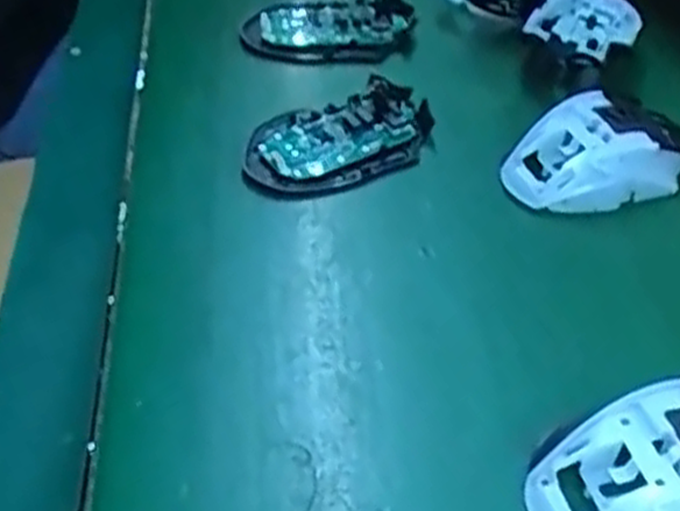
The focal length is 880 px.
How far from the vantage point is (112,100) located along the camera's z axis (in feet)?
1.75

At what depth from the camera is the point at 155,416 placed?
38.6 cm

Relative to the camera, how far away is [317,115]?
0.52 metres

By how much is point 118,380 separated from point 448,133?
24.1cm

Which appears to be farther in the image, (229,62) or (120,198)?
(229,62)

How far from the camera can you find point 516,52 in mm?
600

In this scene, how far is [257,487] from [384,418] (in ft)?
0.21

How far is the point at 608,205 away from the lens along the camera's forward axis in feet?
1.59

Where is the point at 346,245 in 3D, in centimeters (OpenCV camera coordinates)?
(0.3, -0.5, 46.3)

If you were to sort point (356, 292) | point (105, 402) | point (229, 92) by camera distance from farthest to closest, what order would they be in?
1. point (229, 92)
2. point (356, 292)
3. point (105, 402)

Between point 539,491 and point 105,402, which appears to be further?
point 105,402

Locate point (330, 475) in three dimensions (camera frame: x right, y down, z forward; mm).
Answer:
(-4, 90, 362)

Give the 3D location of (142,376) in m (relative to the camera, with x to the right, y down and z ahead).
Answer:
(-0.090, 0.055, 0.404)

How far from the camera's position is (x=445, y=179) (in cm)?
50.0

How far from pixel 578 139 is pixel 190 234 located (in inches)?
8.51

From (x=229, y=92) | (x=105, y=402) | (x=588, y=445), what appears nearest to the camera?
(x=588, y=445)

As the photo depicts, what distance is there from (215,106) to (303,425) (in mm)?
238

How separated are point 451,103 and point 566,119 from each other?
0.08 metres

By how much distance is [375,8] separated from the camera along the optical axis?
0.60 m

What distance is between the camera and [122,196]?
483 mm

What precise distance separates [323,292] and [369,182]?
0.09m

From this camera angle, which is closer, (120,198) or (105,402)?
(105,402)

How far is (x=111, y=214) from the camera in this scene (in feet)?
1.54
